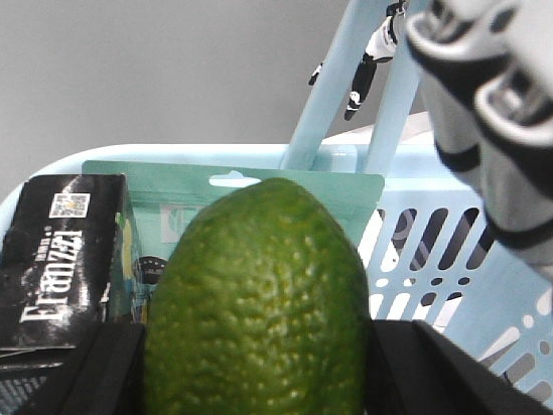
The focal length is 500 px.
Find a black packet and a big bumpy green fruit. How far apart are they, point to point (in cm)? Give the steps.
Black packet: pixel (49, 272), depth ≈ 18.3 cm
Big bumpy green fruit: pixel (258, 331), depth ≈ 9.3 cm
Gap in the image plane ≈ 7.6 cm
Depth gap = 18.3 - 9.3 = 9.0 cm
Straight-line distance = √(gap in the image plane² + depth gap²) = √(7.6² + 9.0²) = 11.8 cm
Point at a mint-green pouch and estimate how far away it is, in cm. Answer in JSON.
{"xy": [171, 179], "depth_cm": 22.7}
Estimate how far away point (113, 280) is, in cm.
19.0
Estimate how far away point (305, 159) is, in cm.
22.8
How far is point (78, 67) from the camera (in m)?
1.437
